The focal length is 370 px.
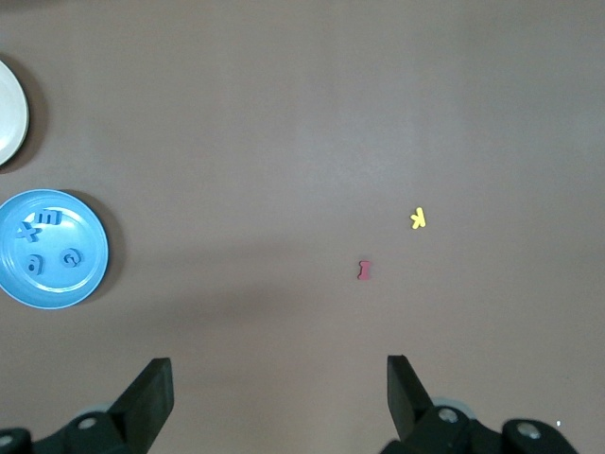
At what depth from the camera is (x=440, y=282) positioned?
2.079 feet

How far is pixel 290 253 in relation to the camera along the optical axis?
625 millimetres

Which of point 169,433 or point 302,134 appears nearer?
point 302,134

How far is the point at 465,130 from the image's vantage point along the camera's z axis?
61.2 centimetres

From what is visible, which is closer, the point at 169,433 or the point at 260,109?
the point at 260,109

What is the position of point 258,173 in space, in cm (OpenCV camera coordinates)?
(-7.7, -9.2, 61.3)

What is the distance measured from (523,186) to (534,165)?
0.040 meters

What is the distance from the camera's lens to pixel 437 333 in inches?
25.25

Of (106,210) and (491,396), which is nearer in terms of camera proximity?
(106,210)

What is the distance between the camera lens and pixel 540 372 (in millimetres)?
651

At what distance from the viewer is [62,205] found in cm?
60.2

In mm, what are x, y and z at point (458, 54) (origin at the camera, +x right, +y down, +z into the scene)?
(256, -289, 602)

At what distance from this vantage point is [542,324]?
2.112 ft

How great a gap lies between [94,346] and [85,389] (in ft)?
0.262

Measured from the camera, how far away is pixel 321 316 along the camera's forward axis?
63.5 centimetres

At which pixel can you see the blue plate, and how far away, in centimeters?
(88,276), 61.1 centimeters

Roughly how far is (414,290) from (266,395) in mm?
321

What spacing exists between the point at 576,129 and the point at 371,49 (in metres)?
0.372
